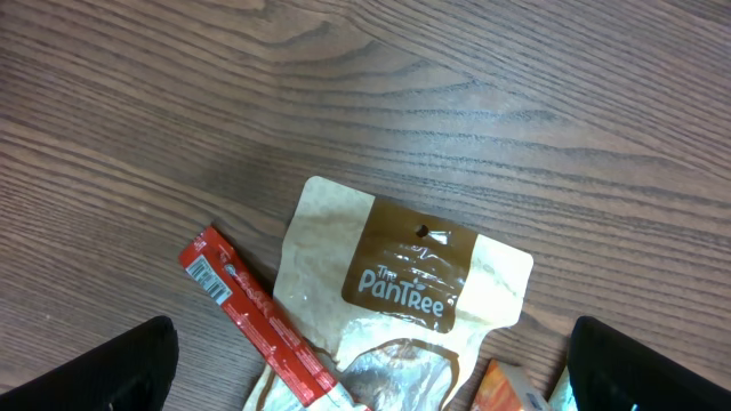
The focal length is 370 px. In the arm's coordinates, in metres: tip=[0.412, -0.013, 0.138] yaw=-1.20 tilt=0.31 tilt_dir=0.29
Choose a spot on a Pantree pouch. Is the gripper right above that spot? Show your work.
Pantree pouch: at (396, 287)
Spot straight below the gripper: (359, 231)
Error right in the image ≈ 0.023 m
Error up in the image ≈ -0.032 m
Image right, in the arm's axes = (cos(yaw), sin(yaw)) = (cos(-1.20), sin(-1.20)) = (0.362, -0.932)
Image up, in the arm's axes = (-sin(yaw), cos(yaw)) = (0.932, 0.362)
Move = error right · image right + error up · image up = 0.023 · (0.362, -0.932) + (-0.032) · (0.932, 0.362) = (-0.021, -0.033) m
Goal = tip + move = (0.412, -0.013) + (-0.021, -0.033) = (0.391, -0.046) m
Length of the move = √((-0.021)² + (-0.033)²) = 0.039 m
Lined up (within 0.02 m)? 0.039 ≥ 0.02, so no
